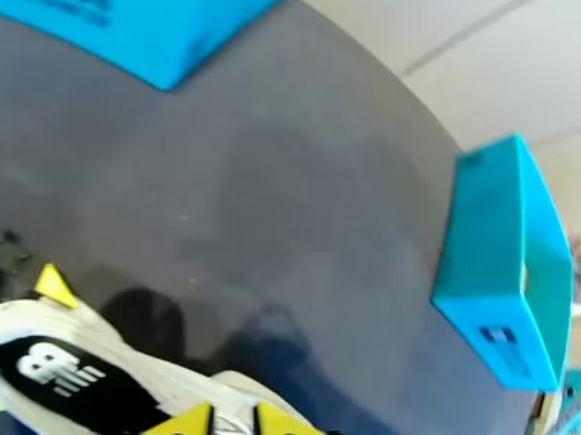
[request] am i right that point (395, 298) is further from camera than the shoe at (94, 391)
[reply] yes
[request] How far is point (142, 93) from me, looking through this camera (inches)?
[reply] I'd say 11.2 inches.
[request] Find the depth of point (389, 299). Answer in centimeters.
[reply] Around 36.7 centimeters.
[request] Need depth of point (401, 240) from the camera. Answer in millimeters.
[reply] About 402 millimeters from the camera.
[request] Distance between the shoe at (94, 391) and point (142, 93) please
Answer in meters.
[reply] 0.274 meters
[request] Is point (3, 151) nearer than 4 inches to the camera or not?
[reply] no
